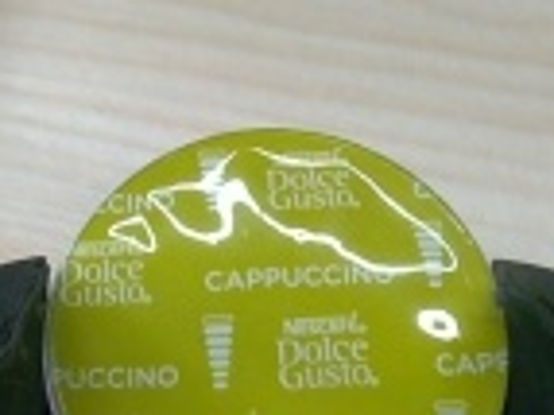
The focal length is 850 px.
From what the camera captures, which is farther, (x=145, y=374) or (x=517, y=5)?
(x=517, y=5)

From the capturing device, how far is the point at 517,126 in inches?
7.64

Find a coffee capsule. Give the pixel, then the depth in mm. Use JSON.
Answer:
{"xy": [273, 354], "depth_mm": 81}

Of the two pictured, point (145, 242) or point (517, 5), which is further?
point (517, 5)

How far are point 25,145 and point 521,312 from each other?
0.445 feet

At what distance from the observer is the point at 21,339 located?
78mm

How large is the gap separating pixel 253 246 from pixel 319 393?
1.6cm

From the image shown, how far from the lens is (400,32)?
20.6cm

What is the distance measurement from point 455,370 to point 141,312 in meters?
0.031

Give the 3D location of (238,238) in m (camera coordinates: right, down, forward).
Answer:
(-0.004, 0.003, 0.085)

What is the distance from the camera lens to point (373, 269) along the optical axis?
3.34 inches

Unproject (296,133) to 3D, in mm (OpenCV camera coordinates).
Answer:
(2, -8, 89)

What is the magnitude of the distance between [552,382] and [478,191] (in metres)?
0.109

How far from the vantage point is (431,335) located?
0.084 m

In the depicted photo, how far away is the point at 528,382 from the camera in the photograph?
8.4cm

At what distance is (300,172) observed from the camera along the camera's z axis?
8.7 centimetres

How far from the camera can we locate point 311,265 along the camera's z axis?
0.276 ft
